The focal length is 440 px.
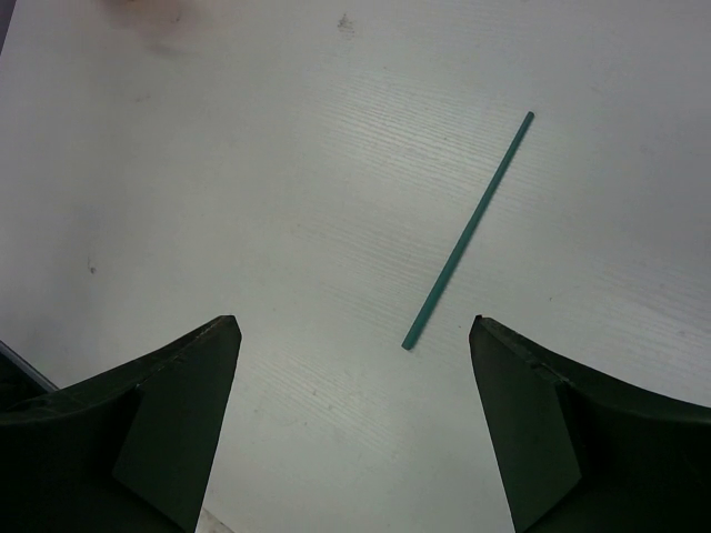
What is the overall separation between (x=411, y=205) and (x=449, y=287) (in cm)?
6.7

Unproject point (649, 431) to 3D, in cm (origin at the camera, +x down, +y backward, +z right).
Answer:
(2.2, -5.7, 3.9)

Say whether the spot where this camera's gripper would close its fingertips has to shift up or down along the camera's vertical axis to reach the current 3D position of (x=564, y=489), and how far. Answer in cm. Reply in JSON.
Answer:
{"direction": "down", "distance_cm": 2.1}

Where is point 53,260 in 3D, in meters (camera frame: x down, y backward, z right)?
(-0.005, -0.490, -0.337)

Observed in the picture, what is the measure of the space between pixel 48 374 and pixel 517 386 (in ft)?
1.78

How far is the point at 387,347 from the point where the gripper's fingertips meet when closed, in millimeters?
188

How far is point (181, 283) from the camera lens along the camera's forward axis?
16.28 inches

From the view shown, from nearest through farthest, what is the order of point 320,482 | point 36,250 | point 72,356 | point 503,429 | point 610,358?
point 503,429 → point 610,358 → point 320,482 → point 72,356 → point 36,250

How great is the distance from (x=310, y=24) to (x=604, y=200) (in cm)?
27.5

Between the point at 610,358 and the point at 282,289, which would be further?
the point at 282,289

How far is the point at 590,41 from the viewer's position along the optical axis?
0.942 ft

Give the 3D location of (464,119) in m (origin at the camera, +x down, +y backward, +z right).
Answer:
(-0.106, -0.317, 0.082)

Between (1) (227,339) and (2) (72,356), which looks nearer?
(1) (227,339)

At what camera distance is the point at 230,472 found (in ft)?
1.24

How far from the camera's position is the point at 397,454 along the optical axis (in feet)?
1.06

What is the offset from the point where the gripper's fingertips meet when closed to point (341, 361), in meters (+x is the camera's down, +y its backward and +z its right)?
(0.055, -0.195, -0.008)

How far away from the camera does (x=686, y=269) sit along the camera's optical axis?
0.26 meters

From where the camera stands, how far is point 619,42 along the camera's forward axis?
281mm

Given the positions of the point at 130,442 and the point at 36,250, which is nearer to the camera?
the point at 130,442

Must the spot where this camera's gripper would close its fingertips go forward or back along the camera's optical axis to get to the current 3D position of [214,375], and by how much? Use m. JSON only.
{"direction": "back", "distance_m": 0.023}

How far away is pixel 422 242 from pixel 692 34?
208mm

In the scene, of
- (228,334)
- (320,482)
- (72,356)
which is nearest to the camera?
(228,334)

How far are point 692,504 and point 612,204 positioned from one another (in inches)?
10.38

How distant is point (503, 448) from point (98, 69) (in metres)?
0.55

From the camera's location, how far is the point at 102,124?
1.546ft

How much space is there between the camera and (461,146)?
0.32m

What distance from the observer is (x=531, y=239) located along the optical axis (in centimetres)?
29.5
